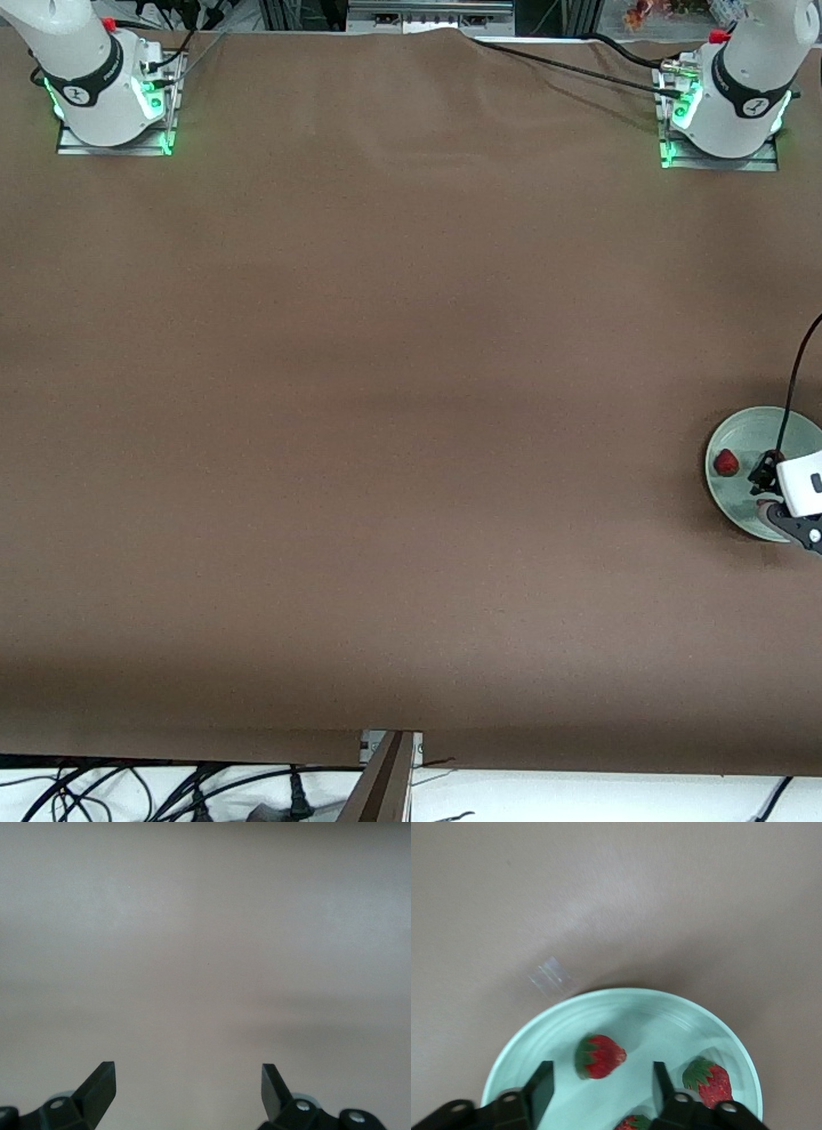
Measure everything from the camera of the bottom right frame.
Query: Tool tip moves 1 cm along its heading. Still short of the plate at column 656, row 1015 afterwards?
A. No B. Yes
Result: B
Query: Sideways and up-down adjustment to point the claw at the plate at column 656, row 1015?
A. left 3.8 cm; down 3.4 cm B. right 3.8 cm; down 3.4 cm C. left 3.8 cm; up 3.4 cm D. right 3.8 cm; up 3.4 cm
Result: D
